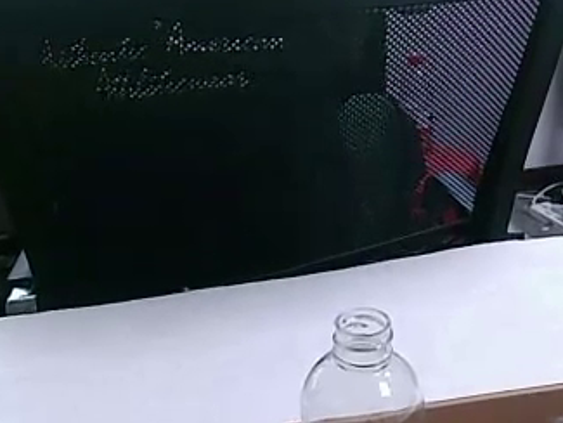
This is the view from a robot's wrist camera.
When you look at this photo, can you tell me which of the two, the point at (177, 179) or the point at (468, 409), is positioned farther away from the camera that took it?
the point at (177, 179)
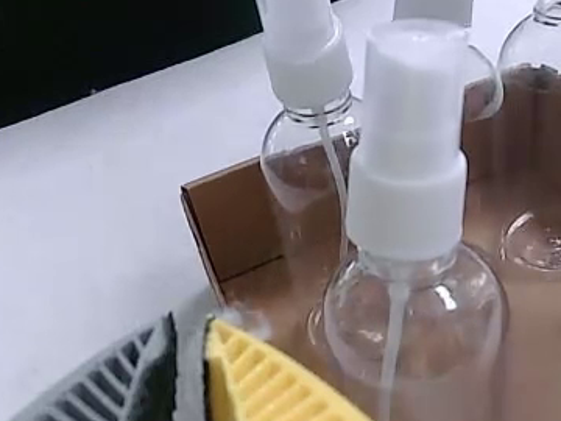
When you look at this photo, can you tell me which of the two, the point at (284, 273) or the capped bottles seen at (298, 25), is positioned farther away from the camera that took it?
the point at (284, 273)
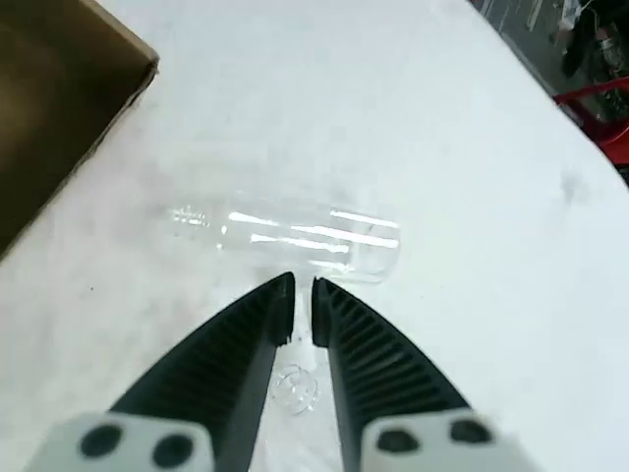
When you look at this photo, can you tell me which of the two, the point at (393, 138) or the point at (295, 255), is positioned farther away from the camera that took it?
the point at (393, 138)
